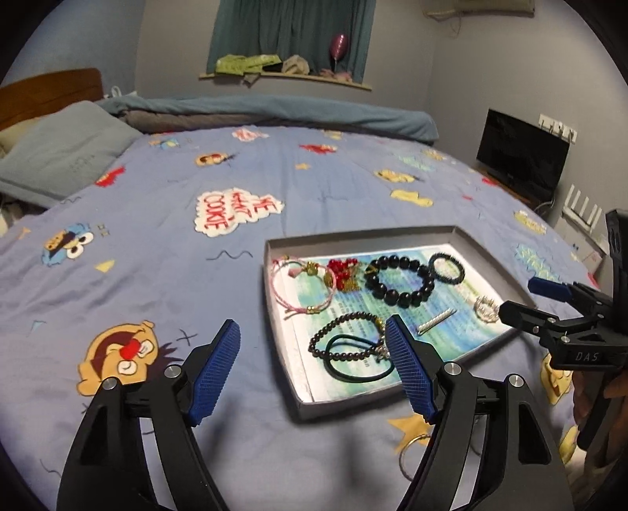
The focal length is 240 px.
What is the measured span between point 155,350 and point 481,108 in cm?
234.4

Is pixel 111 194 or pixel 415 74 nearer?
pixel 111 194

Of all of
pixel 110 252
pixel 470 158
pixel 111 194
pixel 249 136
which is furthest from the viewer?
pixel 470 158

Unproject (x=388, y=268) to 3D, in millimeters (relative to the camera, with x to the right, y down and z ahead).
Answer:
(95, 10, 296)

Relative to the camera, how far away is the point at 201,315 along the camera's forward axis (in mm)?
214

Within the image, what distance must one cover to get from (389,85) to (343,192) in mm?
2290

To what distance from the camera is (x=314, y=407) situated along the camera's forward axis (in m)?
0.132

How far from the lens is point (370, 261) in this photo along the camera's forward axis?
11.91 inches

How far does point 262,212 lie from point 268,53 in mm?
2524

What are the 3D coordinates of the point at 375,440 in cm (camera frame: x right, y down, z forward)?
(4.5, 13.4, 13.9)

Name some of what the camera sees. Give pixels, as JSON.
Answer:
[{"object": "dark screen", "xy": [522, 157]}, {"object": "hair tie", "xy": [345, 378]}]

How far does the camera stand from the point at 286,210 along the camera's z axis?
393 mm

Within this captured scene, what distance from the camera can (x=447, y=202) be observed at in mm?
510

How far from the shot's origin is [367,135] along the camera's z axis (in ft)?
3.564

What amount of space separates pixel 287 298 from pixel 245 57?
7.807 feet

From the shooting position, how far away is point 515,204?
628 millimetres

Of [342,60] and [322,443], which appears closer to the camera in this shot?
[322,443]

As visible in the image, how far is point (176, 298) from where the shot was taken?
22.4 cm
